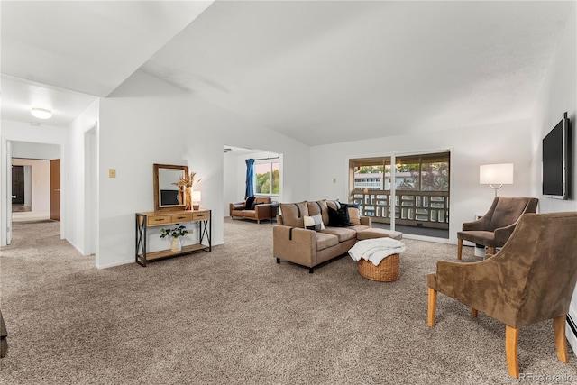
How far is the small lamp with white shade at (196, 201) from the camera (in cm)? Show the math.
Edge pixels: (196, 190), (196, 209)
True size ≈ 32.9 cm
Size in the image = 209 − 190 = 19 px
Focal length ≈ 260 px
Depth = focal length × true size ÷ size in the image = 260 × 32.9 ÷ 19 = 450.2 cm
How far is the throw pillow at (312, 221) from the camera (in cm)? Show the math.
Edge pixels: (303, 223), (323, 223)
True size ≈ 31.7 cm
Size in the image = 323 − 303 = 20 px
Depth = focal length × true size ÷ size in the image = 260 × 31.7 ÷ 20 = 412.1 cm
